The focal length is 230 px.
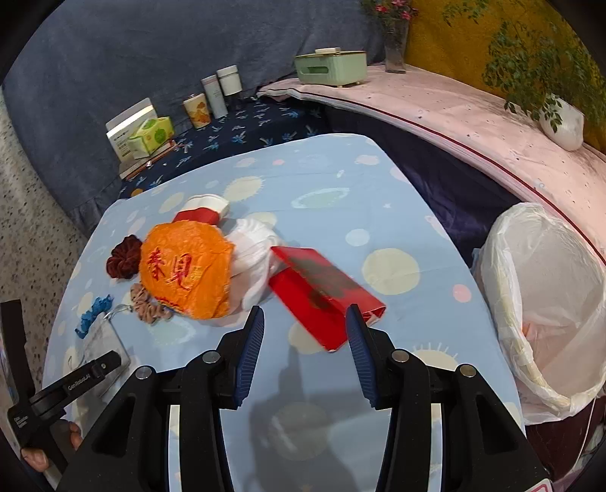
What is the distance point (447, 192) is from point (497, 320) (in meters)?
0.489

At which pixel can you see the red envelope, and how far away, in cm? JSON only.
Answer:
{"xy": [322, 293], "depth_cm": 15.3}

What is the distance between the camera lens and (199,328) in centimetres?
19.8

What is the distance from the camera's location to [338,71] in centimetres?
48.6

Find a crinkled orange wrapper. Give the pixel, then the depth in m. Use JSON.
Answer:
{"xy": [188, 271], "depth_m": 0.200}

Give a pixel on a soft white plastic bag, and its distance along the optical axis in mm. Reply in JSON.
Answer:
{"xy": [254, 246], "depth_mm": 220}

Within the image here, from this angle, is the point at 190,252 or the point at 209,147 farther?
the point at 209,147

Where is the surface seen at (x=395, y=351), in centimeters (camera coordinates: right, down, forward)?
(3.4, 3.6, 7.8)

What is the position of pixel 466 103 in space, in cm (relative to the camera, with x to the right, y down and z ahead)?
(43.4, -40.6, 41.7)

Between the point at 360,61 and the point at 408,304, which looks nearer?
the point at 408,304

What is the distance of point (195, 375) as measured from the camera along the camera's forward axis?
0.065 metres

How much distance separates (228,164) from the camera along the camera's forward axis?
39.8 centimetres

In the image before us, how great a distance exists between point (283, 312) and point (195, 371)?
0.132m

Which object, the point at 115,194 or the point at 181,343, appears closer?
the point at 181,343

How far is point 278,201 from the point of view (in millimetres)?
295

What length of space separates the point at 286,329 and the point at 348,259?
3.43 inches

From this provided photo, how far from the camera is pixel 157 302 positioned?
8.71 inches

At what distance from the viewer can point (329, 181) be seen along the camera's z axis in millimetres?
304

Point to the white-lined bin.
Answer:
(545, 303)

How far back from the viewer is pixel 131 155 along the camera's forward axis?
0.630 m

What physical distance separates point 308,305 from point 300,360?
48 millimetres
